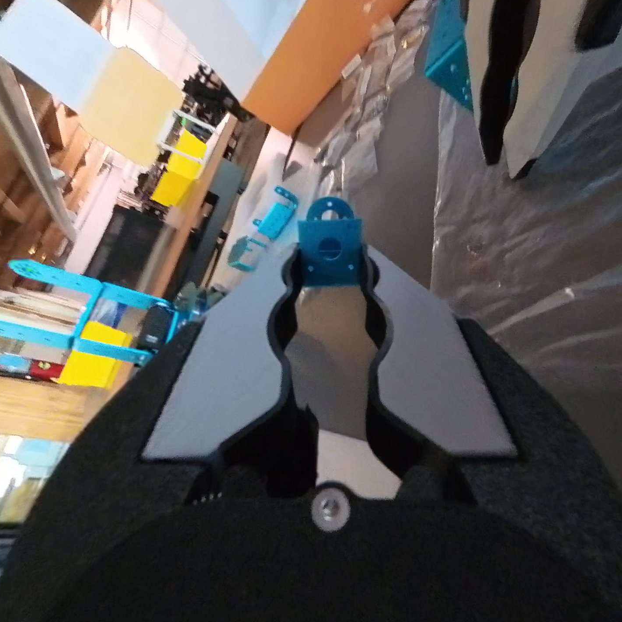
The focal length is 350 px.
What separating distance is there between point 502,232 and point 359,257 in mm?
87

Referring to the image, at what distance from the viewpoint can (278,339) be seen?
0.100 m

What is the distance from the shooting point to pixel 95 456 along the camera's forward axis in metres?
0.068

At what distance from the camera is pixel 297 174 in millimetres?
436

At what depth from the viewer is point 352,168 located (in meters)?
0.315

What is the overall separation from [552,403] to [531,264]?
0.102 m

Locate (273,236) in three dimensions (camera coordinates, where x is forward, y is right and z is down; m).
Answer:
(0.410, -0.041, -0.090)

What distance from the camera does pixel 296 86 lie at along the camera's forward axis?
0.456 m

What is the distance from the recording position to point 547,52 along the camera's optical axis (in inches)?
4.41

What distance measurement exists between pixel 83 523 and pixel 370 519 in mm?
43

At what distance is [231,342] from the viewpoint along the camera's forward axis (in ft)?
0.293

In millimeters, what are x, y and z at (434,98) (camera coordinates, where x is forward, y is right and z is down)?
(250, 96, -164)

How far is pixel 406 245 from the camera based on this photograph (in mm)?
224

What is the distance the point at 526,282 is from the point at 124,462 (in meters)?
0.157

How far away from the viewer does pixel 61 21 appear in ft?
3.248

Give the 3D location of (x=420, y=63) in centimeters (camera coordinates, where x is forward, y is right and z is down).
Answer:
(28.4, 9.7, -21.8)
